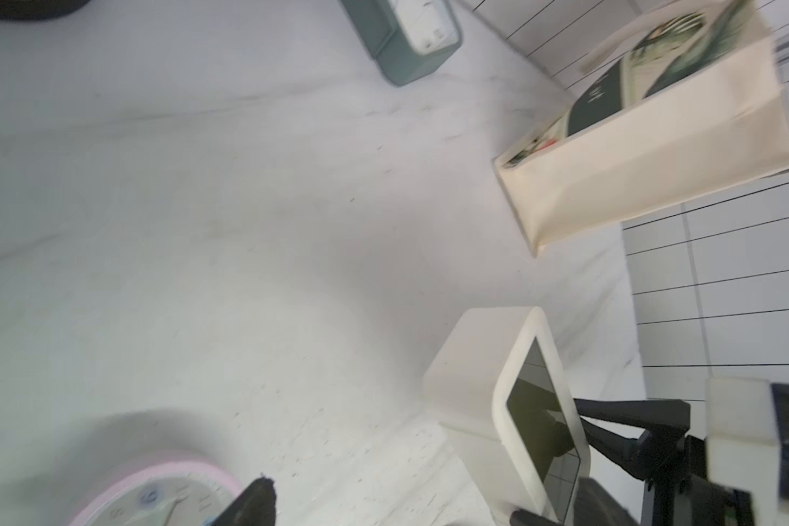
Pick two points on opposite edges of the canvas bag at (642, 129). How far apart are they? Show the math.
Real size: about 20.7 cm
Edge pixels: (611, 35), (668, 205)
Size in the image = sqrt((668 - 611)^2 + (205 - 35)^2) = 179 px
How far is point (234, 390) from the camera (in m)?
0.23
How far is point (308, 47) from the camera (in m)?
0.30
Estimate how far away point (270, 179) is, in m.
0.27
